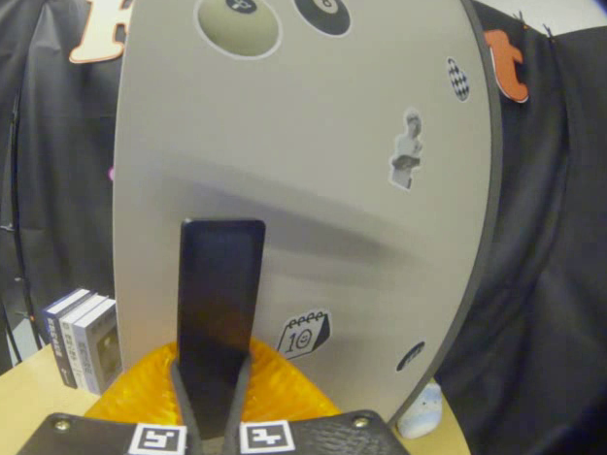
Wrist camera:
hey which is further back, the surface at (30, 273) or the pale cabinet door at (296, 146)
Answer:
The surface at (30, 273).
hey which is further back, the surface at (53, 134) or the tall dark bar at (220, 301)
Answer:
The surface at (53, 134).
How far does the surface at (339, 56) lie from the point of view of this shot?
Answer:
Around 12.7 cm.
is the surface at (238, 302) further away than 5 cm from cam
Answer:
Yes.
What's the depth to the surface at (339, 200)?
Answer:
Around 14.1 cm.
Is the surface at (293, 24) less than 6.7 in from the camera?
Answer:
Yes.
